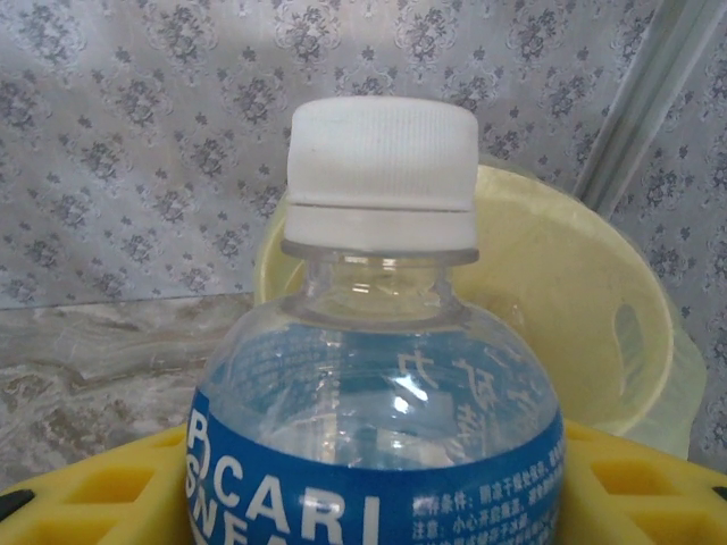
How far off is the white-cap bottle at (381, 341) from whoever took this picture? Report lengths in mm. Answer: 70mm
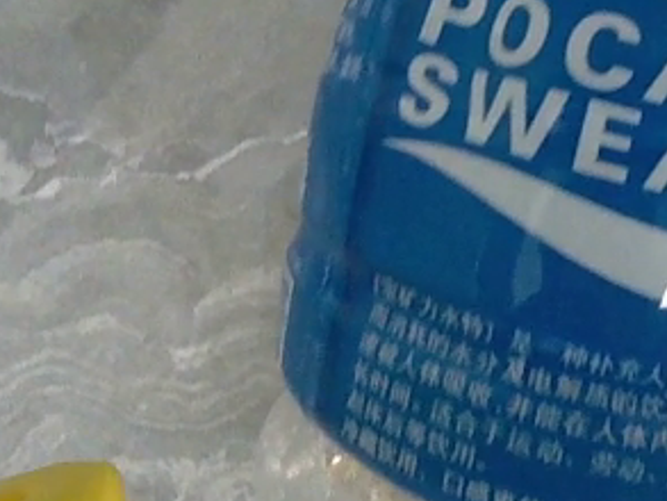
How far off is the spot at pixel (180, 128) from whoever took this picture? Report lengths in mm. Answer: 139mm
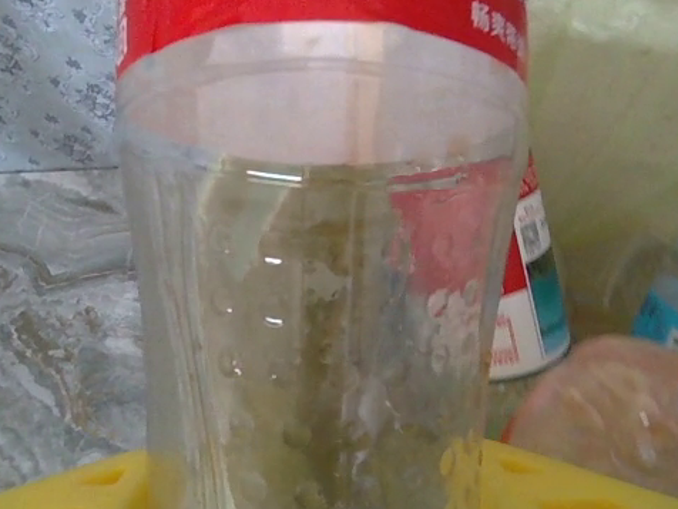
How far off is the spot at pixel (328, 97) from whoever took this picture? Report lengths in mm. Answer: 63mm
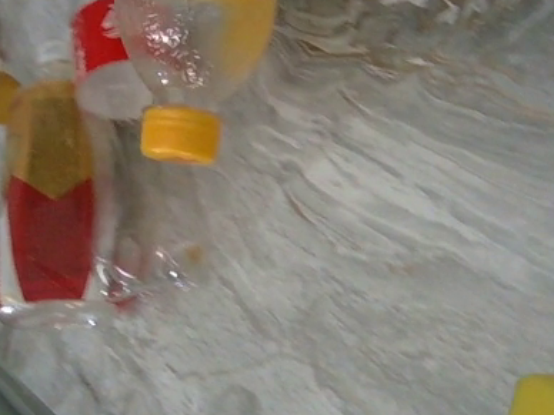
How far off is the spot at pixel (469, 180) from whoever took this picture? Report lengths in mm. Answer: 229mm
